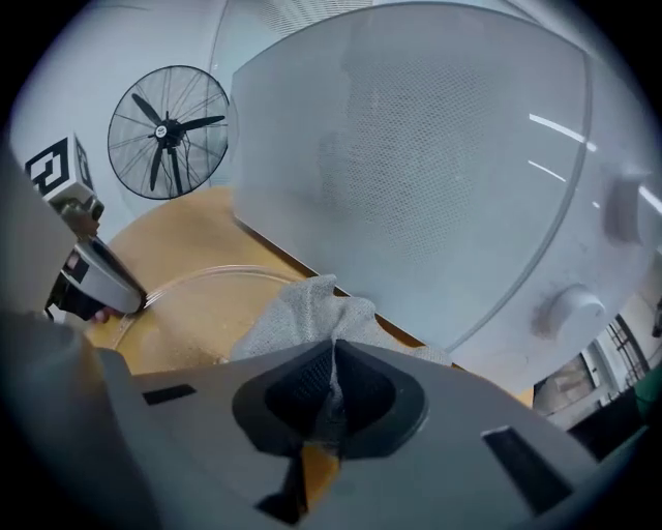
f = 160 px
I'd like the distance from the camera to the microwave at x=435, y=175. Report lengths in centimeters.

6.9 centimeters

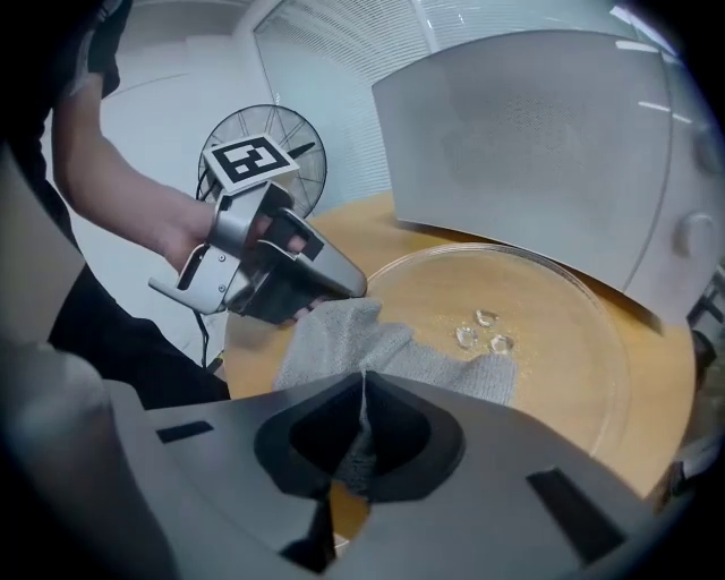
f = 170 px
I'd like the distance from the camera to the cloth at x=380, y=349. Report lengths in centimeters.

12.0 centimeters

